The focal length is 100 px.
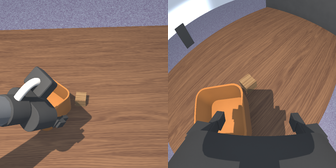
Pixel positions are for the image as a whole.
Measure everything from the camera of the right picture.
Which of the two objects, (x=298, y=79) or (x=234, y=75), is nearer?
(x=298, y=79)

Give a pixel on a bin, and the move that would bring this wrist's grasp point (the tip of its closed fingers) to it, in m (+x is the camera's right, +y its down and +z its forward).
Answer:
[226, 103], offset (-0.073, 0.015, 0.149)

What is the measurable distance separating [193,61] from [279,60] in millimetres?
333

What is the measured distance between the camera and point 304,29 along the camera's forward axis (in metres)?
0.375

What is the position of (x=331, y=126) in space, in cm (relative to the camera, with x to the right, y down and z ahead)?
(103.3, 57.4, 91.0)

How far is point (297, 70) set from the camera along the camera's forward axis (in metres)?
0.273

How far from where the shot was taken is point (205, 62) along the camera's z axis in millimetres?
334

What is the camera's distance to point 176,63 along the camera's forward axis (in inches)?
72.52

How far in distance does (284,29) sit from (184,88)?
469mm

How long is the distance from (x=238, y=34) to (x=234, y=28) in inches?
2.70

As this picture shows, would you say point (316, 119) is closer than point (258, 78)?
Yes

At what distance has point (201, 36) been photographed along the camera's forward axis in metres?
2.189

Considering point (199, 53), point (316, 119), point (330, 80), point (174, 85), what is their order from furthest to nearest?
1. point (199, 53)
2. point (174, 85)
3. point (330, 80)
4. point (316, 119)

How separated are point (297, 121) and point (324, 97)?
0.216m

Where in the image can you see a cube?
(248, 83)

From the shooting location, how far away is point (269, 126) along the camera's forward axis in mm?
212

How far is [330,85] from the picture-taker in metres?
0.235

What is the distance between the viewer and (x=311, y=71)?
266mm

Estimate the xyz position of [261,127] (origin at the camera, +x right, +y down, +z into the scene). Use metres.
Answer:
(0.022, 0.101, 0.213)
